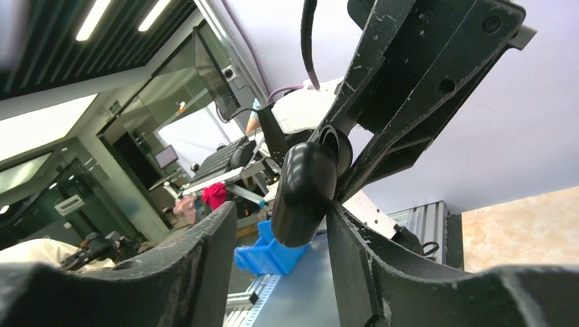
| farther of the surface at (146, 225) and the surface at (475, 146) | The surface at (146, 225) |
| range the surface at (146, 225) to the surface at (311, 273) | 527 cm |
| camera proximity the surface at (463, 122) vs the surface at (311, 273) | The surface at (463, 122) |
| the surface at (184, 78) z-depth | 422 cm |
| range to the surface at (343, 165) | 14 cm |
